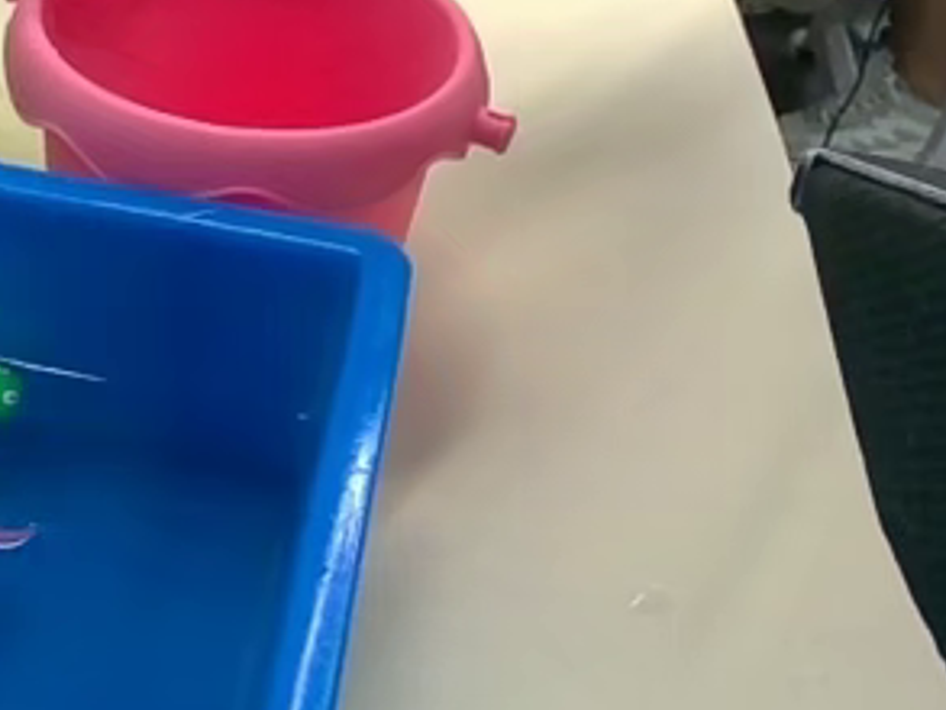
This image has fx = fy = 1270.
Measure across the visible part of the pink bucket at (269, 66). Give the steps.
Physical size ≈ 11.6 cm
Edge pixels: (14, 17), (496, 111)
Size in pixels = sqrt((496 - 14)^2 + (111 - 17)^2) = 491 px
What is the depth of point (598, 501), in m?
0.316
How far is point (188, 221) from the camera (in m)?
0.263
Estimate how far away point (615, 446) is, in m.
0.331
